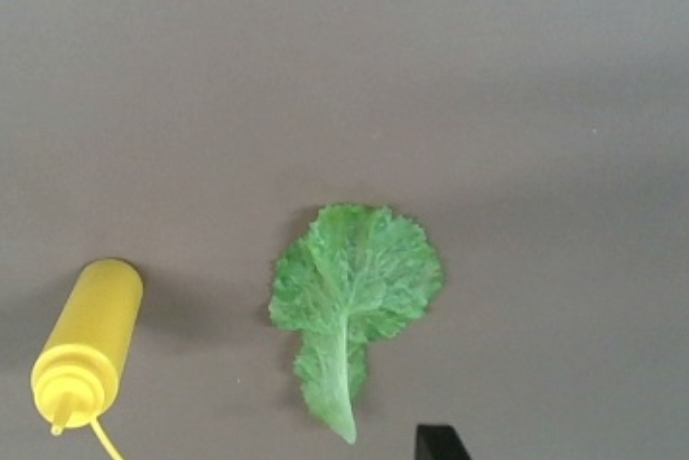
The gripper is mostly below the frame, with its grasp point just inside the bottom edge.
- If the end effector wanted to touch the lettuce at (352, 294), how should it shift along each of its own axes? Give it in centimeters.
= right: 8.4, down: 6.9, forward: 35.3
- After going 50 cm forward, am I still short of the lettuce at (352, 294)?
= nope
